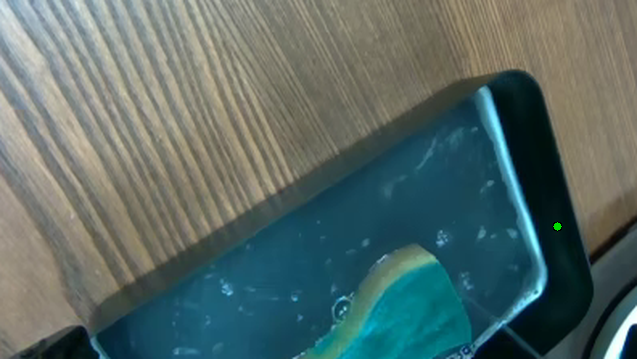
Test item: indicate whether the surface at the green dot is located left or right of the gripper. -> right
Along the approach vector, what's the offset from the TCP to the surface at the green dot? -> about 21.5 centimeters
